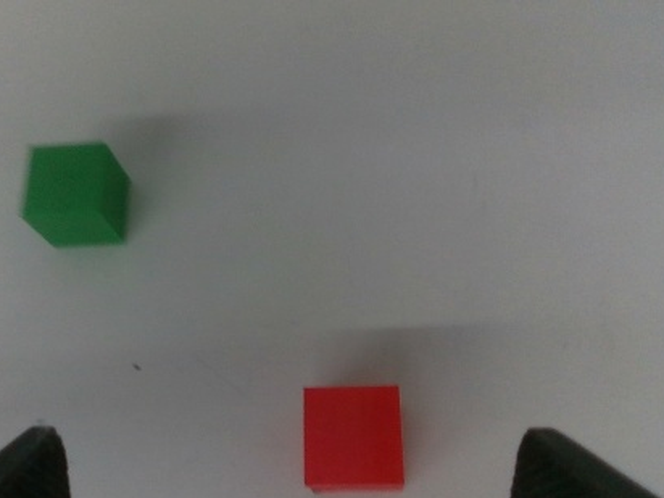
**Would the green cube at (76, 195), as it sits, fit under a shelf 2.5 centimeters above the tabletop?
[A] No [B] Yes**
A

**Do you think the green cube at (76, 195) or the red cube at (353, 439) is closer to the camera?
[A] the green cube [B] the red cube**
B

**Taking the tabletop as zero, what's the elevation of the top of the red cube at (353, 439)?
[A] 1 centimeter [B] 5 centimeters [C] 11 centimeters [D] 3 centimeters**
B

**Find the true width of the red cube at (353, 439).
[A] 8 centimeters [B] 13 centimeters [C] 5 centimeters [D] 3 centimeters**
C

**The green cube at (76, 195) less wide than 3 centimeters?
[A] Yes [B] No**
B

